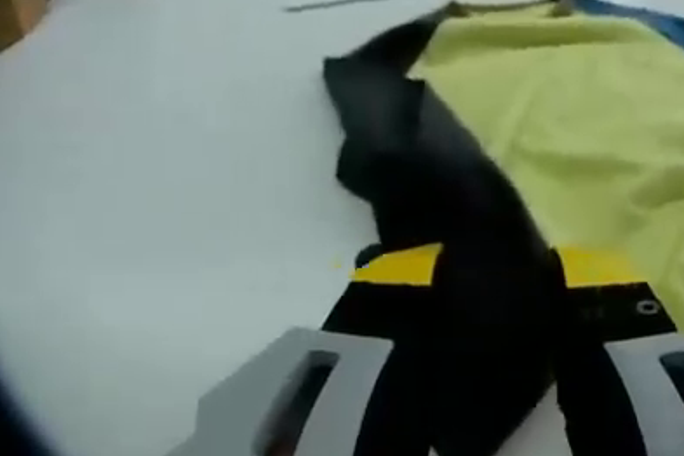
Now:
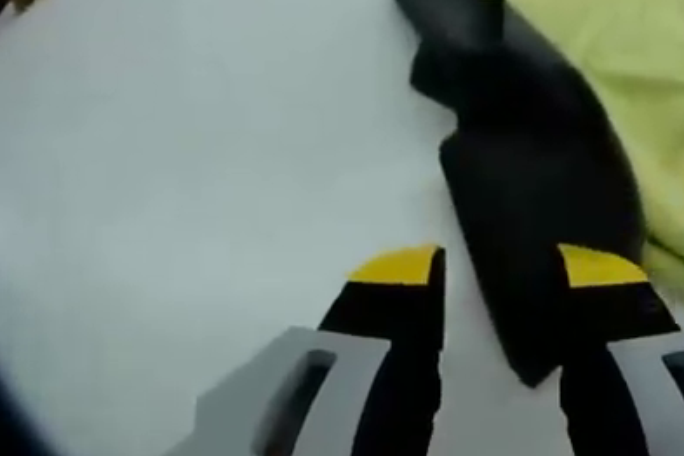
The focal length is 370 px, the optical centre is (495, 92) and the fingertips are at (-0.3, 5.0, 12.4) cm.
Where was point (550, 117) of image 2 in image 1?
[467, 218]
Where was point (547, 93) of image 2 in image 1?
[462, 192]
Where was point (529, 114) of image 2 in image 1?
[442, 220]
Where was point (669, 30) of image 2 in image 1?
[612, 91]
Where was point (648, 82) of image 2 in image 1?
[585, 160]
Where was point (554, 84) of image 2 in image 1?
[469, 182]
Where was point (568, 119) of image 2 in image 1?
[485, 219]
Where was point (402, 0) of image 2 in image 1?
[331, 83]
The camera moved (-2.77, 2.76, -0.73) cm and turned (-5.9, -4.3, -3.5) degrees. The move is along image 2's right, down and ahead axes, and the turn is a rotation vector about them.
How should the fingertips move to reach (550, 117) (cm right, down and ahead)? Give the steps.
In image 1: (467, 218)
Lens distortion: small
With the camera's turn undone = (467, 218) rotated by (5.9, 4.3, 3.5) degrees = (489, 175)
Disparity in x = 489 − 550 = -61 px
Pixels from centre = 489 − 495 = -6 px
Depth = (focal length × move right − pixels from centre × move ahead) ÷ disparity = (370 × (-2.77) − (-6) × (-0.73)) ÷ (-61) = (-1024.9 − 4.38) ÷ (-61) = -1029.28 ÷ (-61) = 16.9 cm
Right of the camera = (x − centre x) × depth ÷ focal length = (550 − 495) × 16.9 ÷ 370 = 2.5 cm
Down from the camera = (y − centre y) × depth ÷ focal length = (117 − 92) × 16.9 ÷ 370 = 1.1 cm
Offset = (right, down, depth) − fingertips = (2.5, 1.1, 16.9) − (-0.3, 5.0, 12.4) = (2.8, -3.9, 4.5) cm
Between the fingers? no
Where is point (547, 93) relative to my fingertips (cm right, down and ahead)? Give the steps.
In image 1: (462, 192)
Lens distortion: small
With the camera's turn undone = (462, 192) rotated by (5.9, 4.3, 3.5) degrees = (486, 150)
Disparity in x = 486 − 547 = -61 px
Pixels from centre = 486 − 495 = -9 px
Depth = (focal length × move right − pixels from centre × move ahead) ÷ disparity = (370 × (-2.77) − (-9) × (-0.73)) ÷ (-61) = (-1024.9 − 6.57) ÷ (-61) = -1031.47 ÷ (-61) = 16.9 cm
Right of the camera = (x − centre x) × depth ÷ focal length = (547 − 495) × 16.9 ÷ 370 = 2.4 cm
Down from the camera = (y − centre y) × depth ÷ focal length = (93 − 92) × 16.9 ÷ 370 = 0.0 cm
Offset = (right, down, depth) − fingertips = (2.4, 0.0, 16.9) − (-0.3, 5.0, 12.4) = (2.7, -5.0, 4.5) cm
Between the fingers? no
